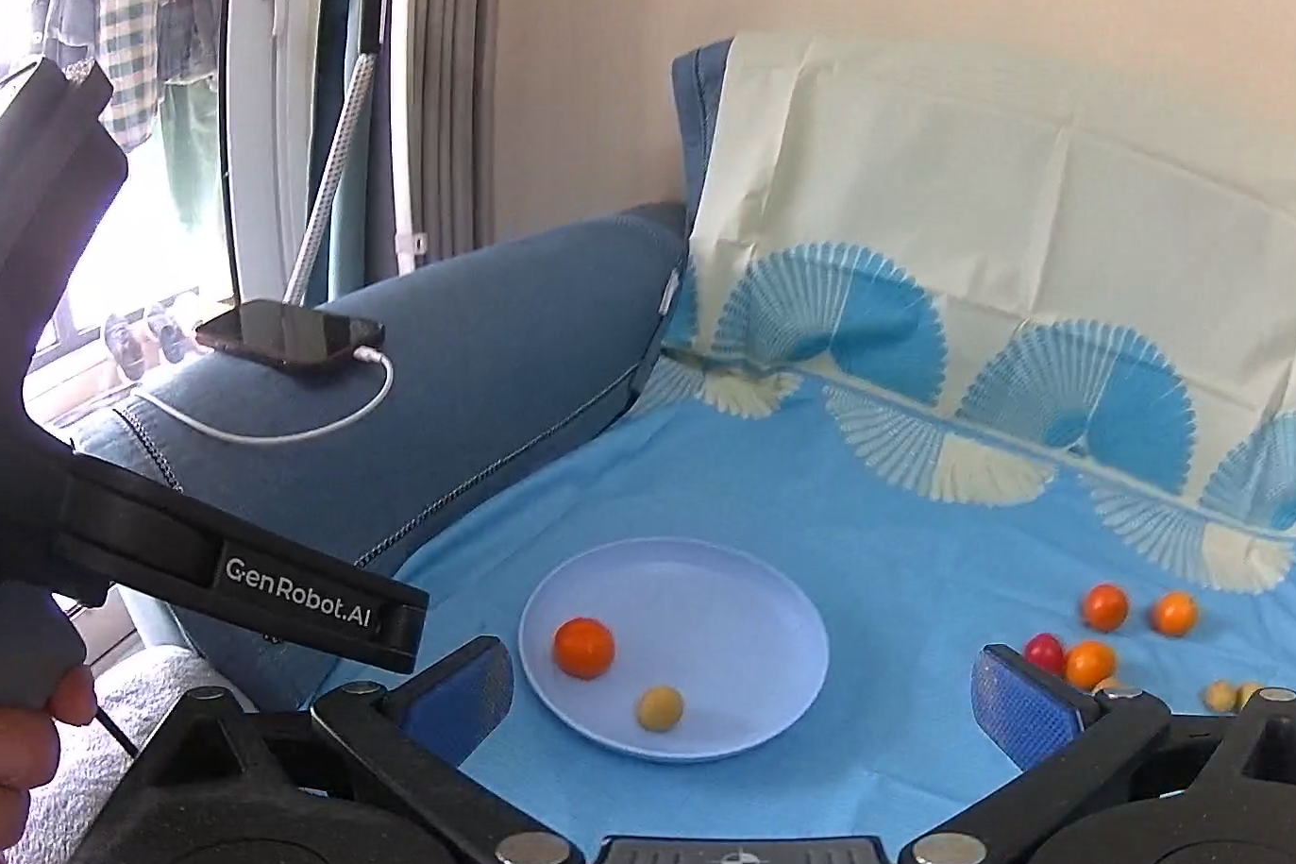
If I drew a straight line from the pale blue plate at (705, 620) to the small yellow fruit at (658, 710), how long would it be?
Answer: The distance is about 9.4 centimeters.
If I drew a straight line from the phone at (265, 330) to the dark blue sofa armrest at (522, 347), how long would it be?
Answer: The distance is about 21.7 centimeters.
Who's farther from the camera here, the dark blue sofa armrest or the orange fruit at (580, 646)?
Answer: The more distant is the dark blue sofa armrest.
